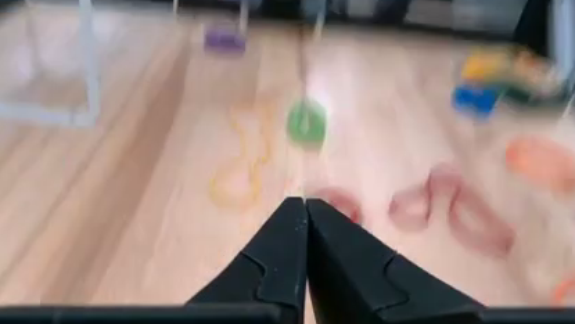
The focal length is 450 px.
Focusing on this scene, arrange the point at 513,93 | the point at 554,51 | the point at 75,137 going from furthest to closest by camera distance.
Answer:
the point at 554,51 → the point at 513,93 → the point at 75,137

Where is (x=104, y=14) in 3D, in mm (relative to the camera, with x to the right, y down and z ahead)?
(-247, -199, 584)

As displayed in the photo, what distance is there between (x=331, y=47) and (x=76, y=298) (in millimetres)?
448

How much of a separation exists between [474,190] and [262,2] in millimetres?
412

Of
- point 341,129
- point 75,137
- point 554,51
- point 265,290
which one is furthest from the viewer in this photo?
point 554,51

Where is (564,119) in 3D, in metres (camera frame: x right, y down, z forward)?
(0.294, -0.045, 0.487)

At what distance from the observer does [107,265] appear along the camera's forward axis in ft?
0.82

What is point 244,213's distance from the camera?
0.985 ft

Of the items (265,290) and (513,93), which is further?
(513,93)

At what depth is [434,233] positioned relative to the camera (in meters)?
0.31

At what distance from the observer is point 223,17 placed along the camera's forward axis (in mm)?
628

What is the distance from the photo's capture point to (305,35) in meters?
0.61

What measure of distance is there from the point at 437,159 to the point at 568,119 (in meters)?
0.21

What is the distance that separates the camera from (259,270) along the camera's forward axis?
0.230 ft

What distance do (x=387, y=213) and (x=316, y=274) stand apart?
0.24 meters

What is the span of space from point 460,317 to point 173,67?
472mm

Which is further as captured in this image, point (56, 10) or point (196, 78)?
point (56, 10)

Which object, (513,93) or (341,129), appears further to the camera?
(513,93)

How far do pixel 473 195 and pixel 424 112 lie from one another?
0.435 ft

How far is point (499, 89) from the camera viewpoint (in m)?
0.51

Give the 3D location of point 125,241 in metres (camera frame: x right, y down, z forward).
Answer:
(-0.097, 0.048, 0.266)

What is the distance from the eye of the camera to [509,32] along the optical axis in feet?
2.17

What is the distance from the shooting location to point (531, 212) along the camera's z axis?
13.49 inches
